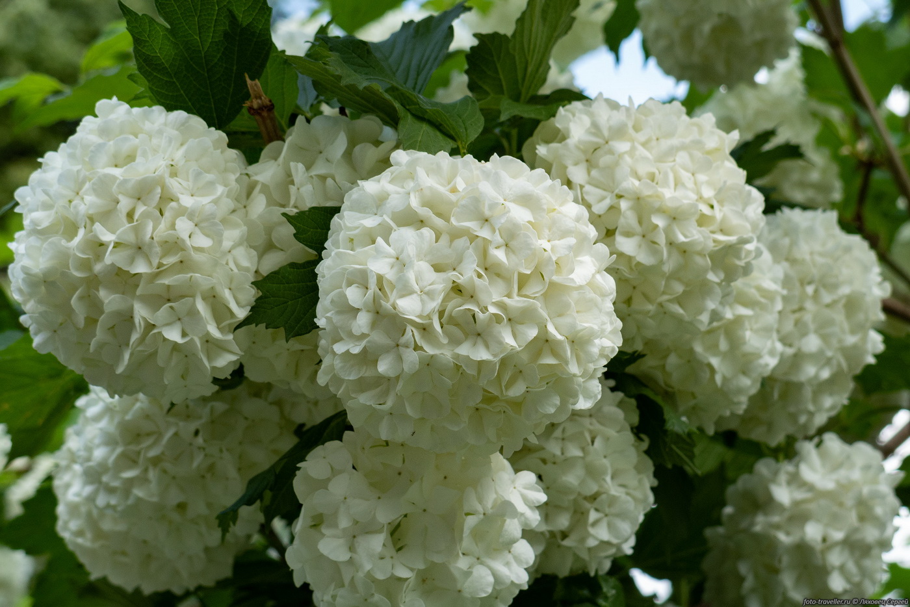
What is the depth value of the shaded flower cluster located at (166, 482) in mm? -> Its depth is about 350 millimeters.
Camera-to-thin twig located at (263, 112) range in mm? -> The depth is 326 millimeters.
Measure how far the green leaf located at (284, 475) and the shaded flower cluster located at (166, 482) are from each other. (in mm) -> That's roughly 45 millimeters.
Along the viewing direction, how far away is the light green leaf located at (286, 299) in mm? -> The light green leaf located at (286, 299) sits about 296 millimeters away.
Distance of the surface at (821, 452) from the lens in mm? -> That's 411 millimeters.
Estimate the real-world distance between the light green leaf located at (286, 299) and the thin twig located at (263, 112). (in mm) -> About 59 millimeters apart.
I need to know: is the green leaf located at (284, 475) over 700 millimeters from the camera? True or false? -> false
